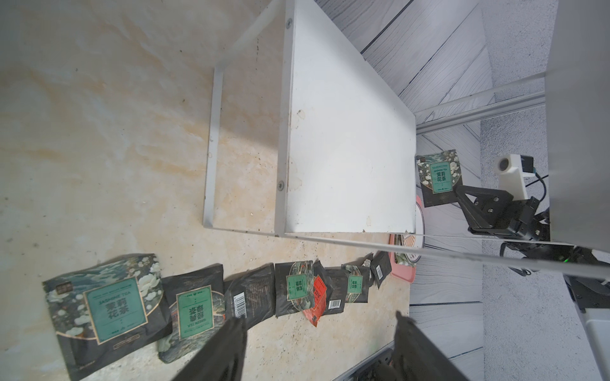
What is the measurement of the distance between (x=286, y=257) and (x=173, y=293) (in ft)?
0.547

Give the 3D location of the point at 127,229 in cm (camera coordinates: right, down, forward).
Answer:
(-19.1, 2.6, 21.9)

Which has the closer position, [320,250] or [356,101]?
[356,101]

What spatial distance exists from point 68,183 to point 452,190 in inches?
19.27

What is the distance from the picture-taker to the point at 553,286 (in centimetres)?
58.2

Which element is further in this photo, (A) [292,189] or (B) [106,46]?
(B) [106,46]

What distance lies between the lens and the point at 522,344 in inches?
23.76

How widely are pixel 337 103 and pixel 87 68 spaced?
9.38 inches

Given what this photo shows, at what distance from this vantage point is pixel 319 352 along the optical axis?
420mm

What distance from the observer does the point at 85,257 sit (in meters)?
0.198

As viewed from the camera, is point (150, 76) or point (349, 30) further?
point (349, 30)

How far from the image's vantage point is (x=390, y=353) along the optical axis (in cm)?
60.4

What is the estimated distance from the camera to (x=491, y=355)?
0.643 m

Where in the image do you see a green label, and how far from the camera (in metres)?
(437, 177), 0.372 metres

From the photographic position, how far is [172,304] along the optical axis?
243mm

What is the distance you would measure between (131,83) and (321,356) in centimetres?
49.3

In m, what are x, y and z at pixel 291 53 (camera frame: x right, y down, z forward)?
(-0.017, -0.113, 0.174)

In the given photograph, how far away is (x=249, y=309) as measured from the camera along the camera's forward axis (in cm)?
30.9
